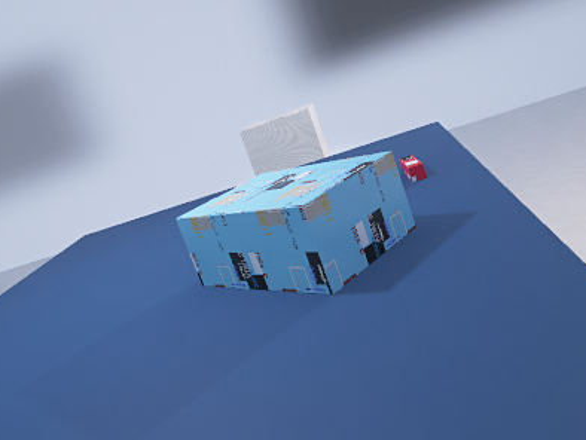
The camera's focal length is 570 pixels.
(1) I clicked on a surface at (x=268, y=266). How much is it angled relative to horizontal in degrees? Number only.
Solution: 90
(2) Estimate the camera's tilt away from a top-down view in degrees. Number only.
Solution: 76
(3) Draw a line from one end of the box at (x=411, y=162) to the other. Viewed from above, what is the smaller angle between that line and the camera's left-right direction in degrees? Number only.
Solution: 89
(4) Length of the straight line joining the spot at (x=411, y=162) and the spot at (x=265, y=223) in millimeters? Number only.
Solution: 314
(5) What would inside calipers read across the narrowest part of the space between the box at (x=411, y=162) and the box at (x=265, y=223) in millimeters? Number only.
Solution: 147
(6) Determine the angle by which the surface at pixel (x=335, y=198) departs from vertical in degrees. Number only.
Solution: 1
